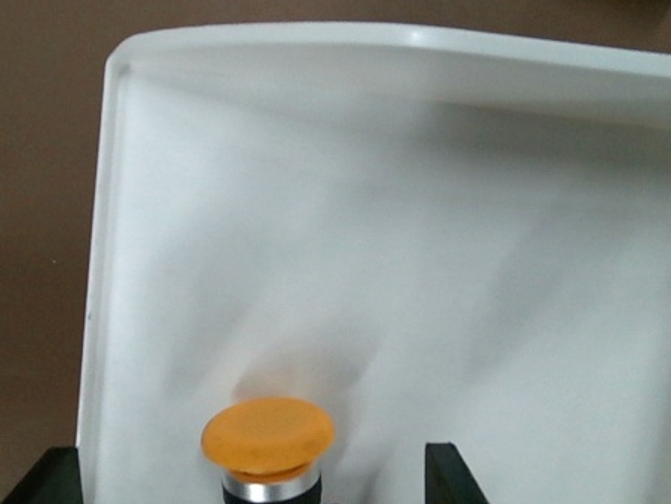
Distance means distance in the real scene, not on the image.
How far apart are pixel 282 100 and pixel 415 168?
49 millimetres

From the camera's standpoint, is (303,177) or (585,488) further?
(585,488)

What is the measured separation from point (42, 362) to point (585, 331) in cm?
35.3

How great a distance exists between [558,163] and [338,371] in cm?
10.3

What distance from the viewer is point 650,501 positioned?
0.216 m

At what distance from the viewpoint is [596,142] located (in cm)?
19.1

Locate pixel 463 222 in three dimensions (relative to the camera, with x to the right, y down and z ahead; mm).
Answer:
(43, -10, 199)

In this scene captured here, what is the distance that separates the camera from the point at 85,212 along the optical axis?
0.387 metres

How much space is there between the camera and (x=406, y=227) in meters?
0.200

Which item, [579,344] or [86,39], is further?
[86,39]

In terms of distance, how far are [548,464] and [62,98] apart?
354 millimetres

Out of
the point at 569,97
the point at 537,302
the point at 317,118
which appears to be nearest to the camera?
the point at 569,97

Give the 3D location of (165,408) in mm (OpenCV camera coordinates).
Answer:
(-61, 56, 207)

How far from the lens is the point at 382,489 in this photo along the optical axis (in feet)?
0.733

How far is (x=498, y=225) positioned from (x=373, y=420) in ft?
0.274

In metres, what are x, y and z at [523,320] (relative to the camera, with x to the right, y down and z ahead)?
(0.065, 0.024, 0.208)

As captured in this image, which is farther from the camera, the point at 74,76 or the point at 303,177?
the point at 74,76

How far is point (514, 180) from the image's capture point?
7.67 inches

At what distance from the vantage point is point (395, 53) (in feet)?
0.436

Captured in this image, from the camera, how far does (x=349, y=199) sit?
7.75 inches

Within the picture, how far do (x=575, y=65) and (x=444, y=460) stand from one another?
94 millimetres

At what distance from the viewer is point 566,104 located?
0.170 metres

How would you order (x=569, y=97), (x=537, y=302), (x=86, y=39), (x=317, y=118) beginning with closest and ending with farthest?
(x=569, y=97)
(x=317, y=118)
(x=537, y=302)
(x=86, y=39)
